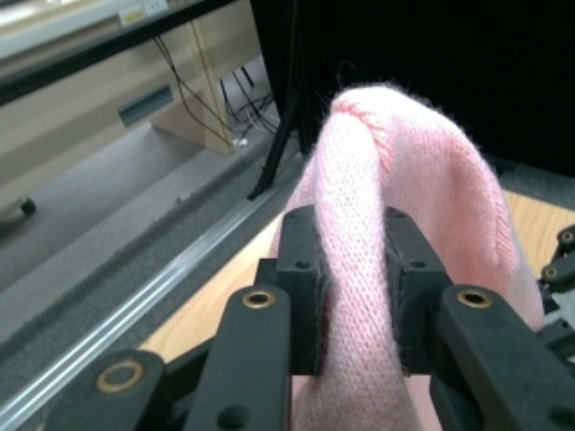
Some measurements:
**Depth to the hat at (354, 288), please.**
8.2 centimeters

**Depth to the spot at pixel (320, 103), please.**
150.6 centimeters

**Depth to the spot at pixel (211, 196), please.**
153.0 centimeters

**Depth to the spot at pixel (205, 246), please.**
134.6 centimeters

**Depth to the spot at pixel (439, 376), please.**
7.0 centimeters

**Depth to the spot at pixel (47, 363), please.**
110.3 centimeters

